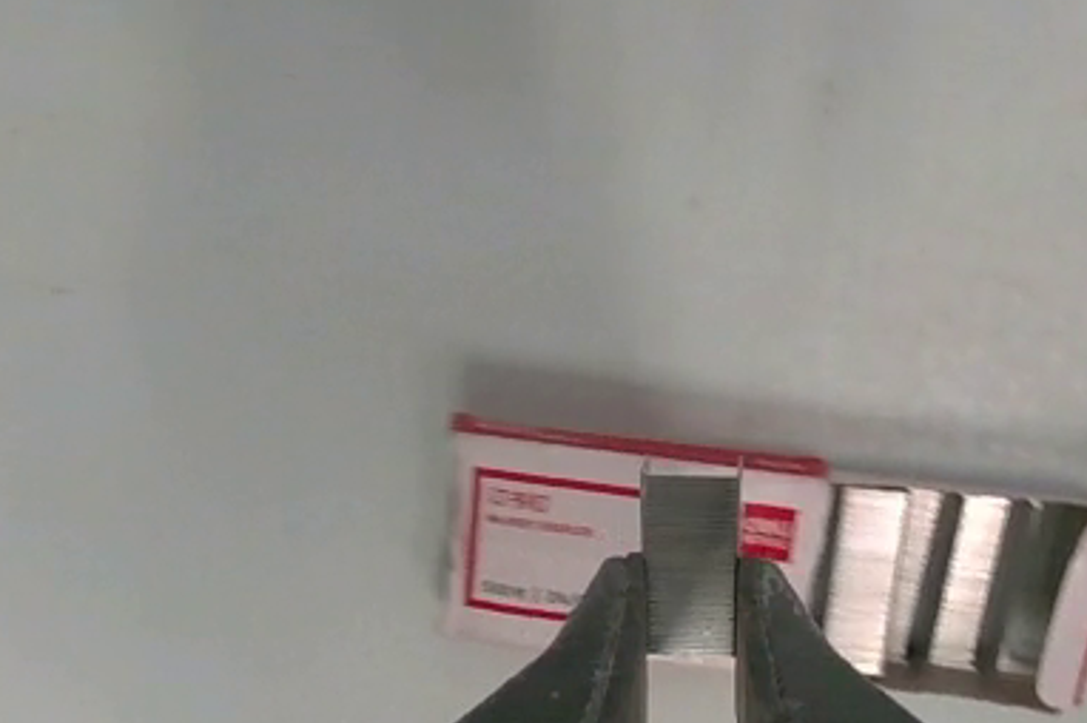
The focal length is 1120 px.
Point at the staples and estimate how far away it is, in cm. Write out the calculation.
Location: (692, 542)
Edges: (682, 658), (693, 473)
Apparent span = √((693 - 682)² + (658 - 473)²) = 185 px
True span ≈ 2.5 cm
Distance from the camera = focal length · true span / apparent span = 1120 · 2.5 / 185 = 15.1 cm
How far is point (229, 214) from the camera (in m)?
0.196
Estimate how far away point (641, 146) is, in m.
0.191
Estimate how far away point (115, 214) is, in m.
0.197
